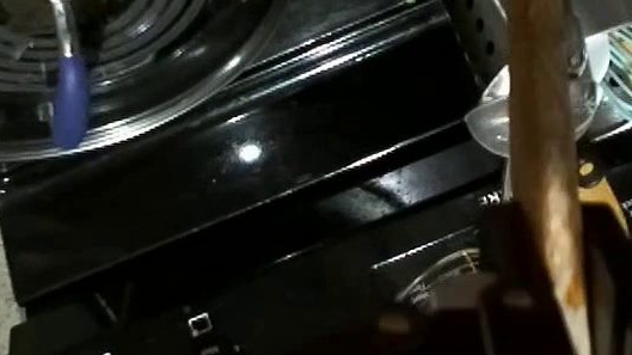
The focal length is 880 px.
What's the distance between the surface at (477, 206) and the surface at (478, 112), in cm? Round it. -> 21 cm
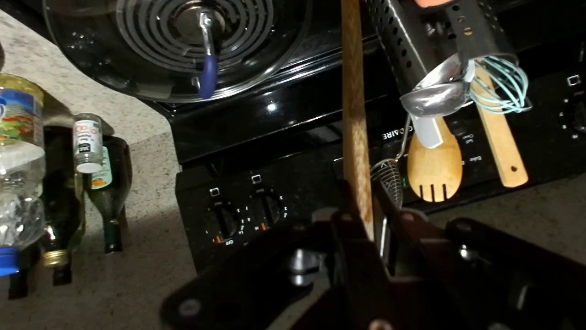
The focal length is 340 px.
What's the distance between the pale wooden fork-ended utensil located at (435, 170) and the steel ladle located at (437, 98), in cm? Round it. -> 12 cm
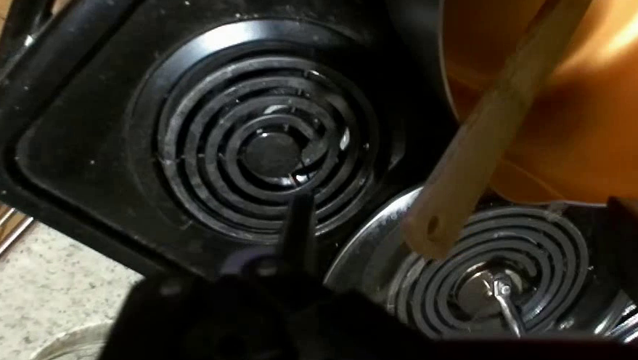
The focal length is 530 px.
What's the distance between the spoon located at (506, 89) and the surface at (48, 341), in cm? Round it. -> 47 cm
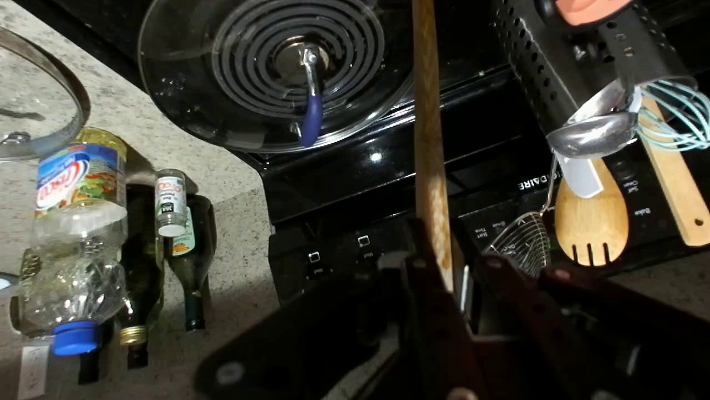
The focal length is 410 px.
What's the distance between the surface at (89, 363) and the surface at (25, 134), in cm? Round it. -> 47 cm
